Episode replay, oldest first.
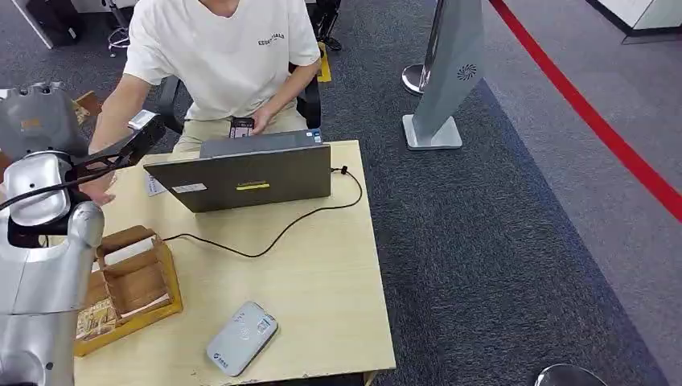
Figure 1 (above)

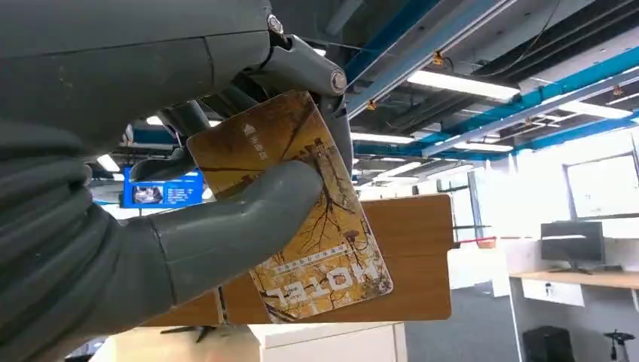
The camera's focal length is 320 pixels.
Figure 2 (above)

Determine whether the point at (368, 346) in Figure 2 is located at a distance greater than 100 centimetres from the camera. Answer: no
